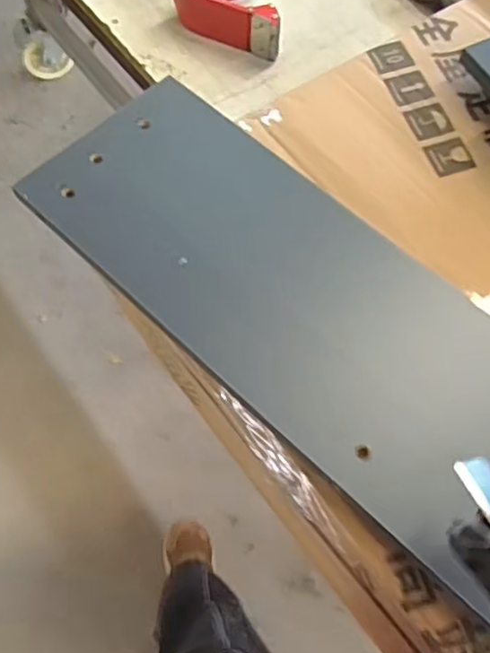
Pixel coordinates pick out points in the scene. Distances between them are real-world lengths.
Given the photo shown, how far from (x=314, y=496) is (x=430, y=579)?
0.336ft

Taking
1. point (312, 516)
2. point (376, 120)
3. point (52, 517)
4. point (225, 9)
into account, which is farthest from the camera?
point (52, 517)

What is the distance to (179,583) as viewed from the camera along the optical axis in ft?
3.413

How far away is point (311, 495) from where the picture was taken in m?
0.480

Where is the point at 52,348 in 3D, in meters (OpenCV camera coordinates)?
(-0.423, 0.049, 1.347)

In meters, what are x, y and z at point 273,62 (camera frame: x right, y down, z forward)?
(0.037, -0.350, 0.814)

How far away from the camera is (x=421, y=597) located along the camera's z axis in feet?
1.433

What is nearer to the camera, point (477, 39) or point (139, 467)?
point (477, 39)

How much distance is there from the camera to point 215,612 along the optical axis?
3.024 ft

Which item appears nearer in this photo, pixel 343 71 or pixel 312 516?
pixel 312 516

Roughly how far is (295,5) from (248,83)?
159 mm

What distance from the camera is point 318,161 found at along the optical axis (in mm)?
614

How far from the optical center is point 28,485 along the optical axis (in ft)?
4.155

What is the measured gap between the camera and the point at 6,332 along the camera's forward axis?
1358 millimetres

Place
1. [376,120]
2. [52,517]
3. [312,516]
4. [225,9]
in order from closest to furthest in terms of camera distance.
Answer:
[312,516]
[376,120]
[225,9]
[52,517]

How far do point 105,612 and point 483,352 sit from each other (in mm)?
993

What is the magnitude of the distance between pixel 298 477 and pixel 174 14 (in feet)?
2.232

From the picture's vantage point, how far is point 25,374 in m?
1.333

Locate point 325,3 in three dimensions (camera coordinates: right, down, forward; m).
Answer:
(0.113, -0.455, 0.864)

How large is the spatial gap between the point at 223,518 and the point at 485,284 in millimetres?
808

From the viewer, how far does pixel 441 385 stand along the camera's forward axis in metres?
0.523

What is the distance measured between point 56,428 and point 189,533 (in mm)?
384

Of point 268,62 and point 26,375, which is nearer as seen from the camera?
point 268,62
